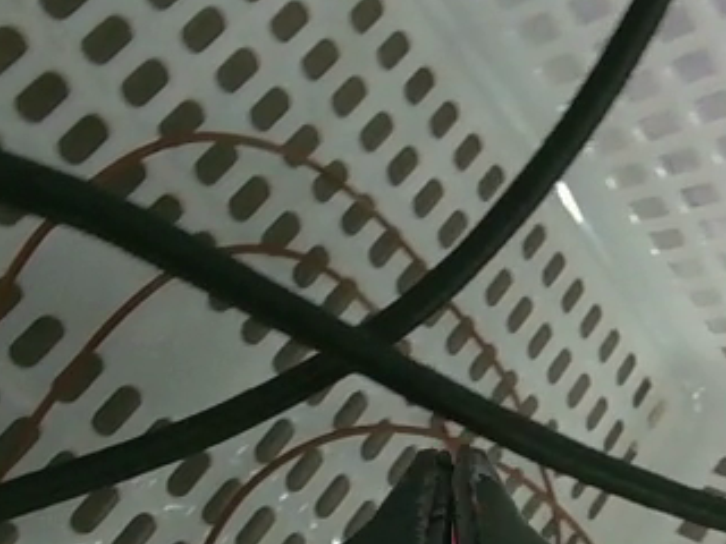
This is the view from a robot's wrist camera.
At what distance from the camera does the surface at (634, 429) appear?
23.4 cm.
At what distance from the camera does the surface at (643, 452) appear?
23.5 cm.
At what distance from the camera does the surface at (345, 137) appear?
19.1 cm.
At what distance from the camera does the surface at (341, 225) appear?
19.0 cm.
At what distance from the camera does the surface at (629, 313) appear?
23.2 cm.
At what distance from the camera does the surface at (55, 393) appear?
16.0 cm.
